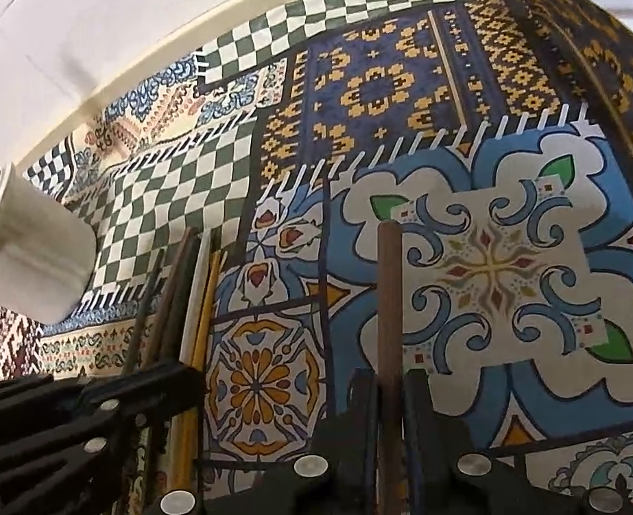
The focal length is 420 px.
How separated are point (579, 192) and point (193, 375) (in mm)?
173

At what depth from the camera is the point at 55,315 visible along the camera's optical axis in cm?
25.8

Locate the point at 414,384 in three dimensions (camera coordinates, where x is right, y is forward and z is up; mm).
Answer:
(24, 102, -32)

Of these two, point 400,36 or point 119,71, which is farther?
point 119,71

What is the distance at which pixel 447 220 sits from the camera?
0.160 m

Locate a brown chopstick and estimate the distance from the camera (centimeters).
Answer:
(390,305), 12.9 centimeters

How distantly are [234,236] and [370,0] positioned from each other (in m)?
0.187

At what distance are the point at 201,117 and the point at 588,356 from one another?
275 millimetres

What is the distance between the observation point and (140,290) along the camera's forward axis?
0.232 metres

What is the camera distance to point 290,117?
235 millimetres

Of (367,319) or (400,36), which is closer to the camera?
(367,319)

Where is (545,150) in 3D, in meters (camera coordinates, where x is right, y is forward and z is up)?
(0.094, 0.155, 0.046)

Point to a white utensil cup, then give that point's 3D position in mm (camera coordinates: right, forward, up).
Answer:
(20, 257), at (-186, 217, 3)

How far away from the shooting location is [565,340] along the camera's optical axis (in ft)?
0.395

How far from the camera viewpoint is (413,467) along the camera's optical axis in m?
0.076

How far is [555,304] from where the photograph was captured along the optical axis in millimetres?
127

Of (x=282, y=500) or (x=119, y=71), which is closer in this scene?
(x=282, y=500)

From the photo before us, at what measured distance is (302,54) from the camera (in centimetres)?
26.4

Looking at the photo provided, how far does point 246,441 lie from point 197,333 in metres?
0.058
